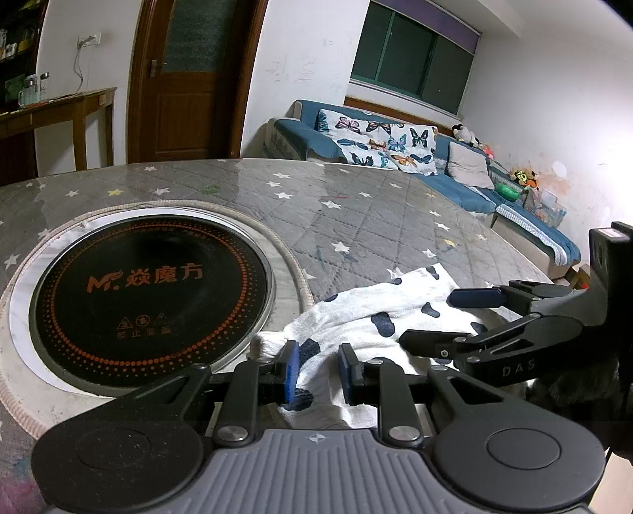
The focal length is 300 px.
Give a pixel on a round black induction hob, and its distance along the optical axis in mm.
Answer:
(150, 285), 229 mm

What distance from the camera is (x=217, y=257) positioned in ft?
0.919

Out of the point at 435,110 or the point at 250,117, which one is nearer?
the point at 250,117

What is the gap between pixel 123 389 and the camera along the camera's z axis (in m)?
0.149

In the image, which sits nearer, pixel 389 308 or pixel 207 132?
pixel 389 308

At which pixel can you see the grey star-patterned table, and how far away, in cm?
(356, 206), 45.0 cm

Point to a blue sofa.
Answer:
(446, 187)

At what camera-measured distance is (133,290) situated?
219mm

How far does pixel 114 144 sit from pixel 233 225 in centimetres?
206.0

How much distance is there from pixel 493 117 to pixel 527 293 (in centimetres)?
367.6

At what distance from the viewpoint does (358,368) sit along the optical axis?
0.375 feet

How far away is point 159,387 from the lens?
0.080m

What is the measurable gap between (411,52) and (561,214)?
7.834 ft

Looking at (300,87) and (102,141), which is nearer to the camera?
(102,141)

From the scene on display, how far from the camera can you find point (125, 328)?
7.38 inches

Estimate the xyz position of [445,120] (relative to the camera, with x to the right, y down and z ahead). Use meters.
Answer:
(1.538, -1.916, 2.953)

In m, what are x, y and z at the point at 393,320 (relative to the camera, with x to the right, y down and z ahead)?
(0.055, 0.031, 0.210)

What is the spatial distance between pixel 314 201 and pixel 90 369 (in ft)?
1.185

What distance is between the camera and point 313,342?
172 mm

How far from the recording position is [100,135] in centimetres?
147.5
